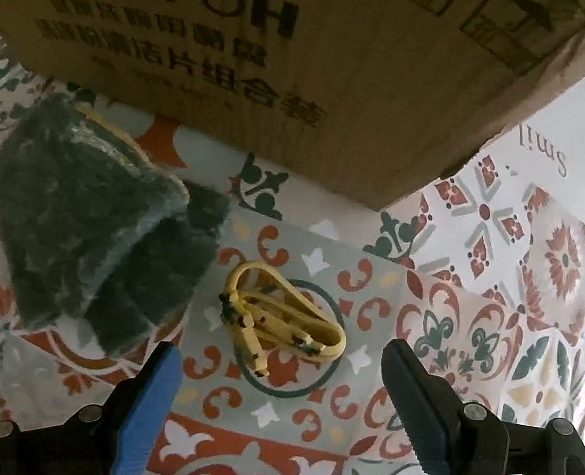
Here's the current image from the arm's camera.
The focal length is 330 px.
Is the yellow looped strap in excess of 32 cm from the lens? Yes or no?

no

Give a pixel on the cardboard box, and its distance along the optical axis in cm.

[275, 19], 7 cm

